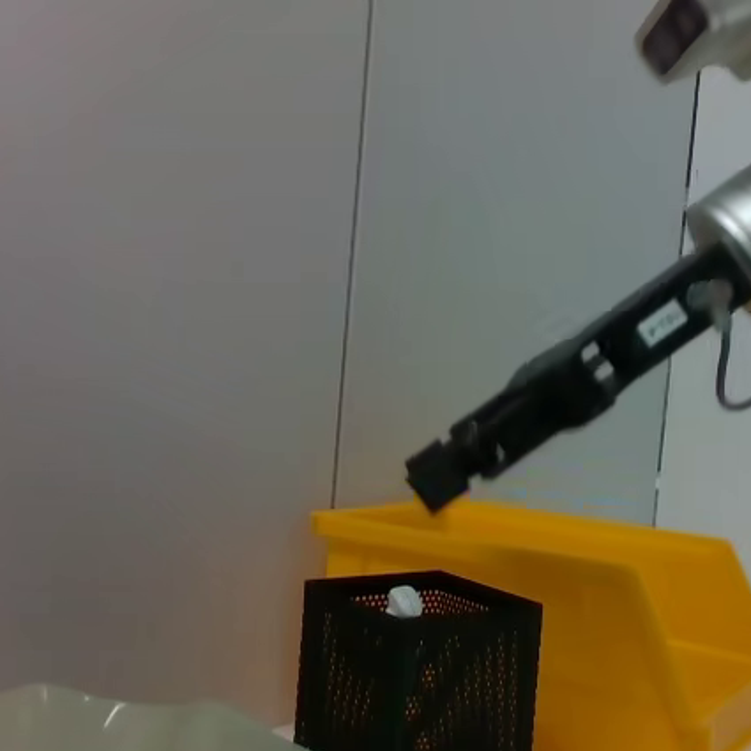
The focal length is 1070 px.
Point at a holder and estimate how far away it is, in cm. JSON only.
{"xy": [419, 709], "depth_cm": 40.1}
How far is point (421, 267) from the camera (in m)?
0.645
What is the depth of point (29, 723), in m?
0.422
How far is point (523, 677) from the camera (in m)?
0.431
